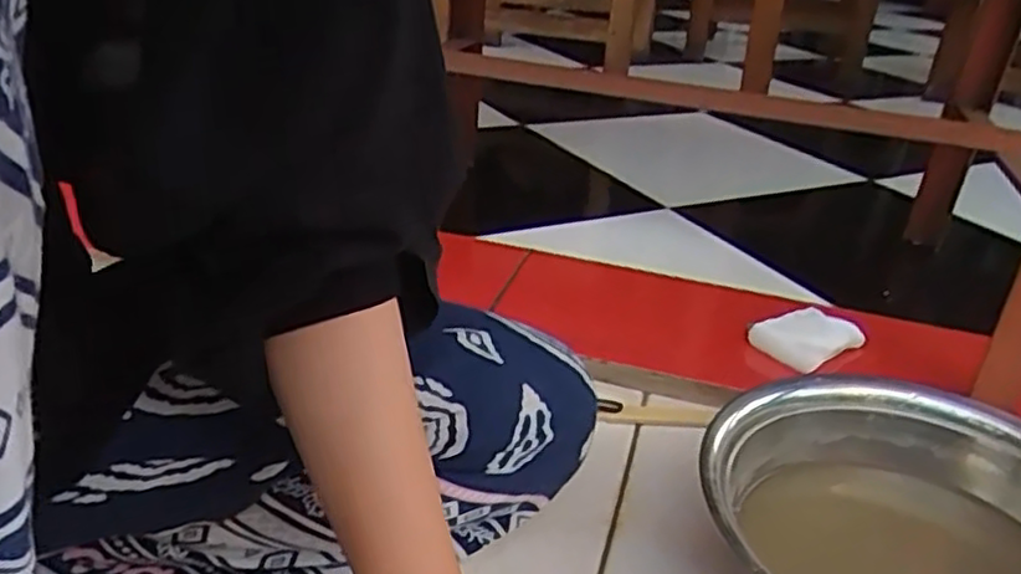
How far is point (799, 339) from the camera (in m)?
0.746
